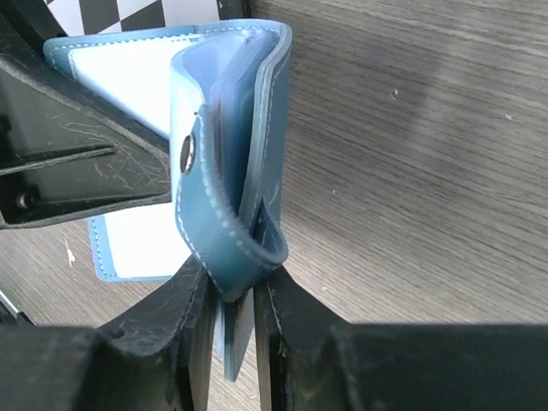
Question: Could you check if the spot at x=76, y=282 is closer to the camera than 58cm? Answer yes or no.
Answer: Yes.

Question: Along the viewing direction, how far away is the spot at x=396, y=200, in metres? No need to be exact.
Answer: Roughly 0.20m.

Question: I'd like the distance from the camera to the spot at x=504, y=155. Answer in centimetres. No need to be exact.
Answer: 17cm, roughly.

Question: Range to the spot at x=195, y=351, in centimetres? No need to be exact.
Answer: I'd estimate 9cm.

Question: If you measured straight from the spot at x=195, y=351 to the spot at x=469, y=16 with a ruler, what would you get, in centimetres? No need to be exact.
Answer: 16cm

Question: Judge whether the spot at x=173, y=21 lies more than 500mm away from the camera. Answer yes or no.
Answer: No.

